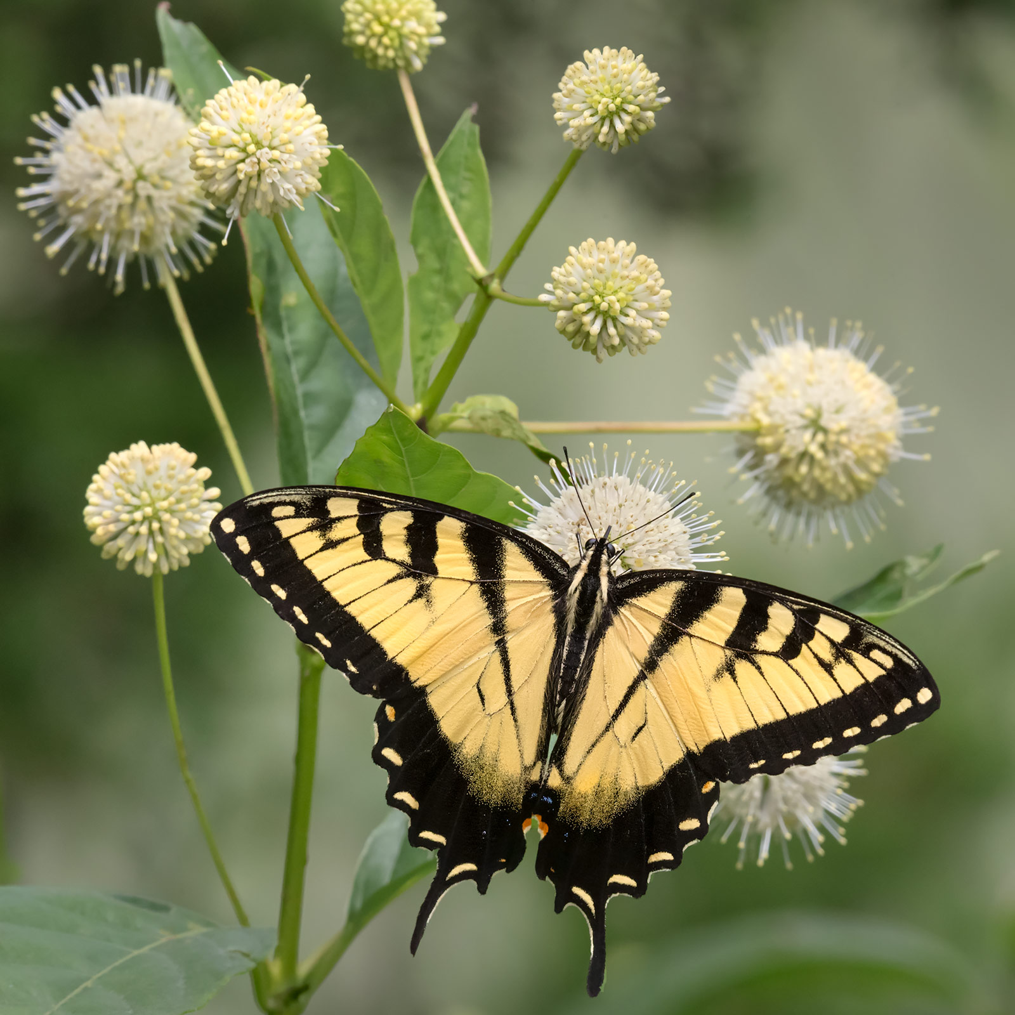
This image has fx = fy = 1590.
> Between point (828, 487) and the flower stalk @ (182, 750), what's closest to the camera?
The flower stalk @ (182, 750)
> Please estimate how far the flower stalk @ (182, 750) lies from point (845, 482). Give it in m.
Approx. 0.111 m
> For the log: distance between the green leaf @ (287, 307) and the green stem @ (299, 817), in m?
Approx. 0.069 m
